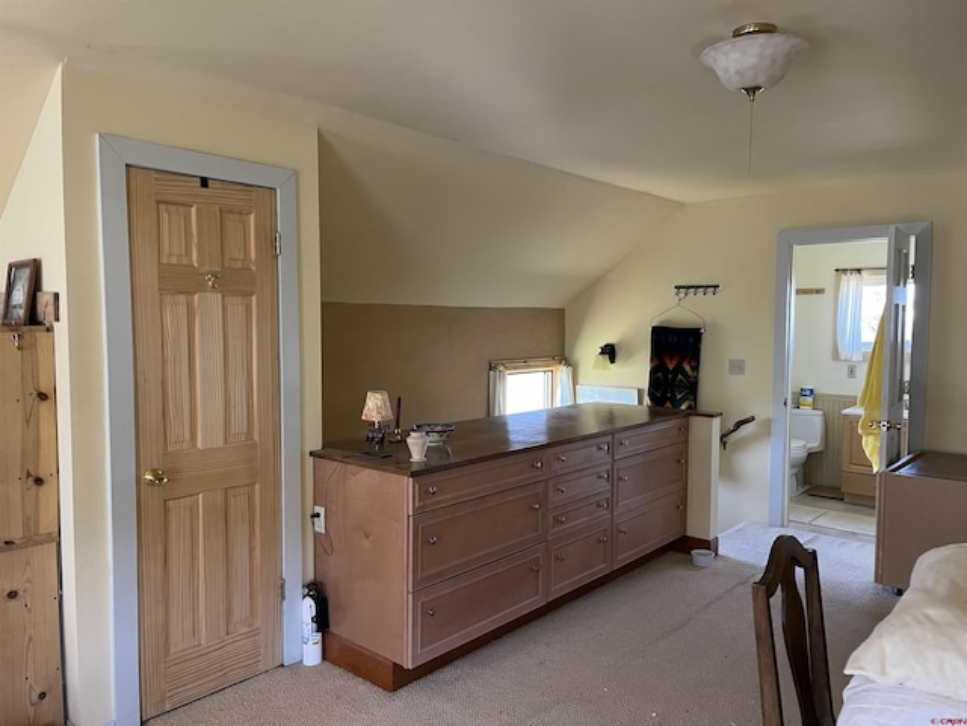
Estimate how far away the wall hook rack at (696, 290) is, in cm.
510.0
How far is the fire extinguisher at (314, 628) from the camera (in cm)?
293.2
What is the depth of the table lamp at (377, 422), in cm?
293.0
